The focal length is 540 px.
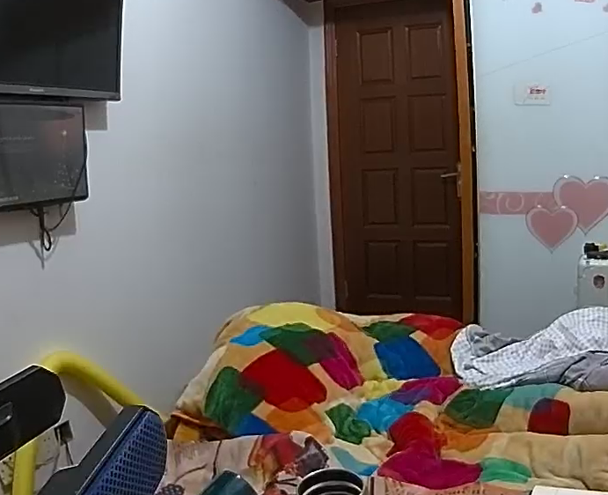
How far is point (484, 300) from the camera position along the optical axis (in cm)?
237.2

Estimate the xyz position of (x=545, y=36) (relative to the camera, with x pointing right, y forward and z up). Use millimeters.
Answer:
(1021, 2082, 936)

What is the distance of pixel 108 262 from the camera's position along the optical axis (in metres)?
1.787

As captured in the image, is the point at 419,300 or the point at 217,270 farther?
the point at 419,300

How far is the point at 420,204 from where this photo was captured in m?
3.047

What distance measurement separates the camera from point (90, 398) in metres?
1.670

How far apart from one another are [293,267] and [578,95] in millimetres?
1771

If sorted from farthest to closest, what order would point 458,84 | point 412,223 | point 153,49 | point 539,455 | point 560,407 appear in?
point 412,223
point 458,84
point 153,49
point 560,407
point 539,455

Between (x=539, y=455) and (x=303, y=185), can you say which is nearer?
(x=539, y=455)

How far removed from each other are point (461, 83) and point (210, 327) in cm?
153.3

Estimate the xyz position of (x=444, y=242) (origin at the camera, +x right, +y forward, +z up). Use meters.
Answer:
(0.793, 3.012, 0.029)

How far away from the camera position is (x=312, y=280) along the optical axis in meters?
3.295

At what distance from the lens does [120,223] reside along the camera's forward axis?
183.7 cm

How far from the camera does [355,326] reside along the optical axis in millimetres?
1378

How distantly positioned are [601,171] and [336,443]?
5.793ft

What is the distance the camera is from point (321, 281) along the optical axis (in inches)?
133.71

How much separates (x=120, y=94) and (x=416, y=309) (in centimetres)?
211.7

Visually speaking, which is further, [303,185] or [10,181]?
[303,185]

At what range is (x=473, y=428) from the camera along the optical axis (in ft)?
3.204

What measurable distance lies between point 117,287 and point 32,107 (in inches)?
27.59

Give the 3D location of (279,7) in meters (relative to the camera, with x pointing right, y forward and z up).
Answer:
(-0.171, 2.831, 1.329)

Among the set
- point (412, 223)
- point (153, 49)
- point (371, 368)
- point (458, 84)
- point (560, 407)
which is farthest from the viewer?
point (412, 223)

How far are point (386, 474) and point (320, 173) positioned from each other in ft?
8.539
